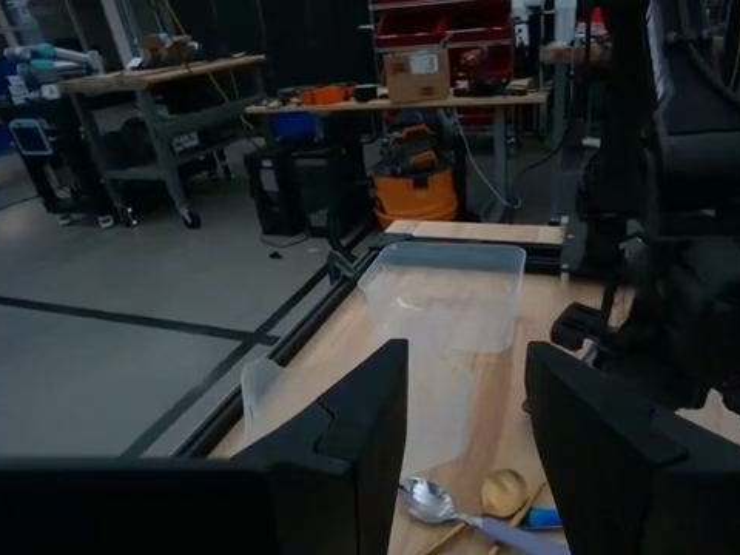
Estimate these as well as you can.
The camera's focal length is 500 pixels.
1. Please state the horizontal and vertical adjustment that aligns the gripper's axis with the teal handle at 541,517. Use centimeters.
Right: 7.9 centimeters; down: 25.9 centimeters
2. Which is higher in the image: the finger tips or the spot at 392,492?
The finger tips
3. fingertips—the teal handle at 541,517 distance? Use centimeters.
Around 34.6 centimeters
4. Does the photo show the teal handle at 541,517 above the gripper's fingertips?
No
